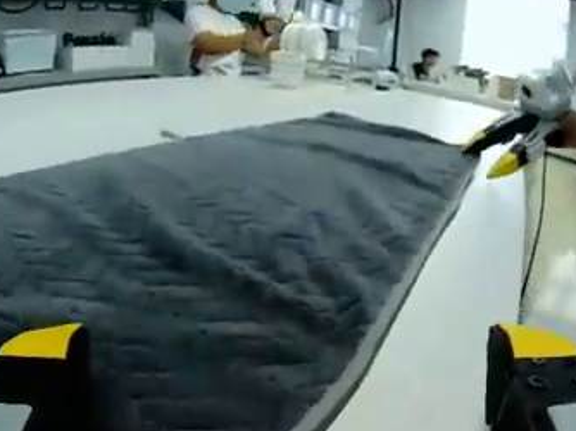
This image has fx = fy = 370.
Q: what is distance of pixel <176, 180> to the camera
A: Roughly 31.6 centimeters.
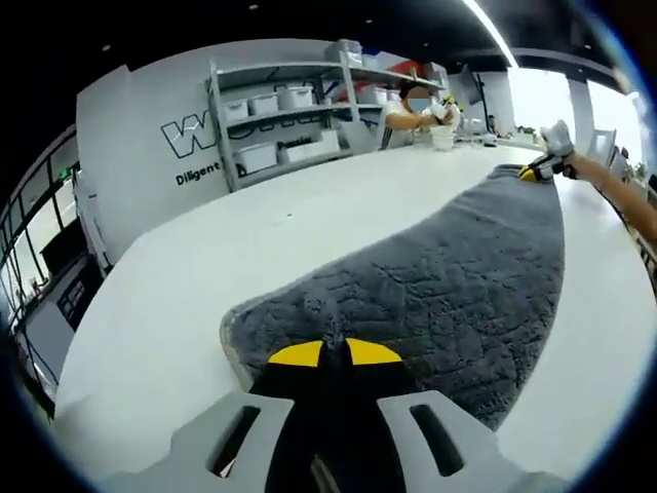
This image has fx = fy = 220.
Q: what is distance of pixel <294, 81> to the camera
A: Roughly 225.6 centimeters.
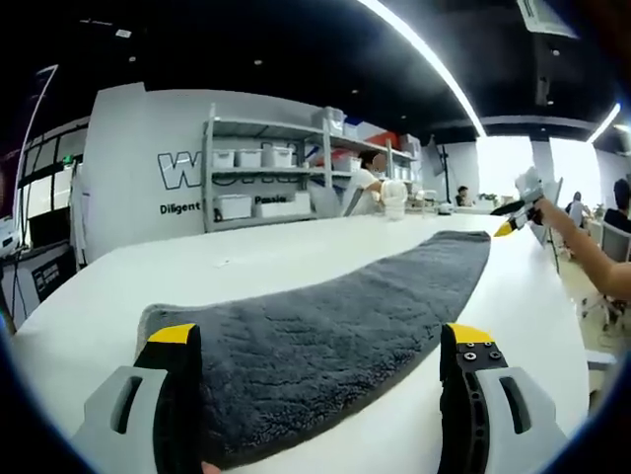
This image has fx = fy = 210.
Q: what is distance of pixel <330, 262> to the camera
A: Roughly 39.3 centimeters.
